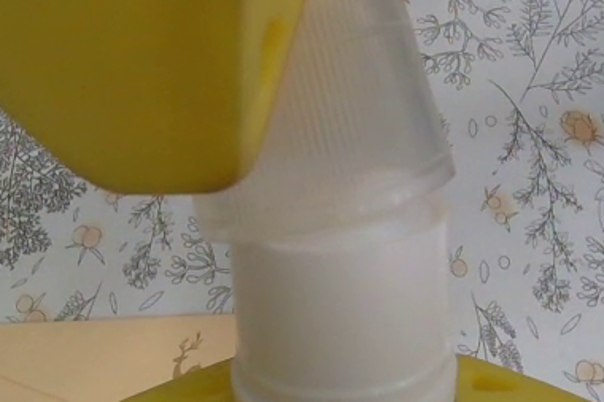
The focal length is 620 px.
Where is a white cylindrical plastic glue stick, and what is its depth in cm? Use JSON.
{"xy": [334, 224], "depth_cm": 5.5}
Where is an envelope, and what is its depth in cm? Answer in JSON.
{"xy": [30, 377], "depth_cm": 28.6}
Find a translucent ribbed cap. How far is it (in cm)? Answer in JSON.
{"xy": [355, 146], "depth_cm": 5.5}
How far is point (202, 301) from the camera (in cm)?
30.1
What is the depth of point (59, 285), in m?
0.306
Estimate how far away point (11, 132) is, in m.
0.343
